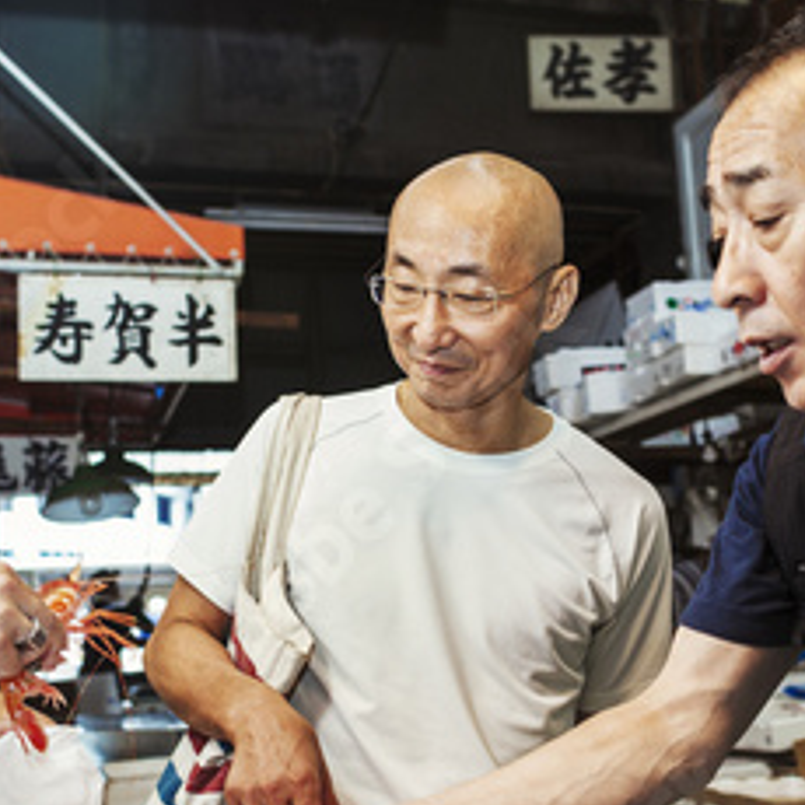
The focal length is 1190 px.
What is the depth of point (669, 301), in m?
4.613
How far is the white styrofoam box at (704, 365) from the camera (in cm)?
445.7
